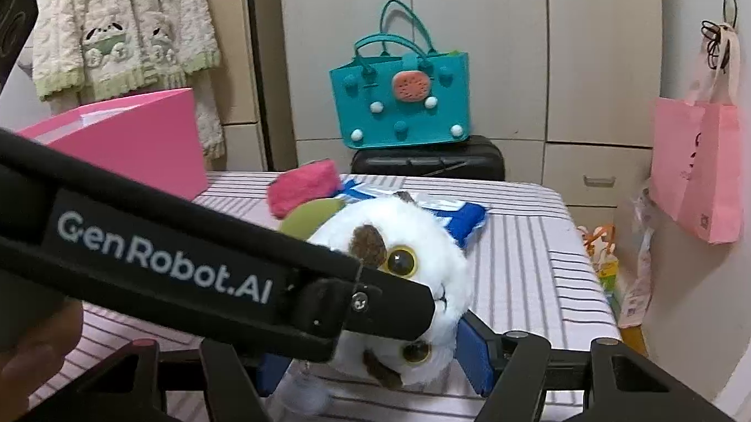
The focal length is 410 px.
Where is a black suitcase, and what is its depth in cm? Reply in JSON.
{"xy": [475, 159], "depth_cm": 88.2}
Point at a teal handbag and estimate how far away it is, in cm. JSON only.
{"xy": [411, 97], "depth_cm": 85.6}
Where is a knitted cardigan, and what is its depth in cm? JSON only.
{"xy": [124, 23], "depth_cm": 82.2}
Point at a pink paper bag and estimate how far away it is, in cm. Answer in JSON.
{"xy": [696, 162], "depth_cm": 63.0}
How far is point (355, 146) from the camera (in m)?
0.95
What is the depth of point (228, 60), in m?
1.19
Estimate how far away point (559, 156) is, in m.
1.04
